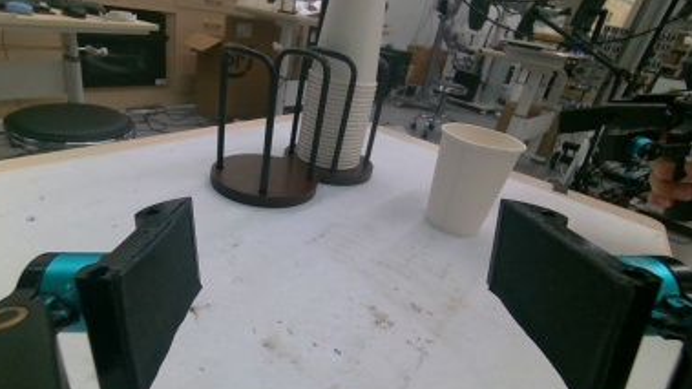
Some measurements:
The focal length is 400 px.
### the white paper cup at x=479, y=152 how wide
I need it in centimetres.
5.7

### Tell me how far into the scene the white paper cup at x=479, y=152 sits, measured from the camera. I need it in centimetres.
32.7

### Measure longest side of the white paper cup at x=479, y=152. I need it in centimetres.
10.7

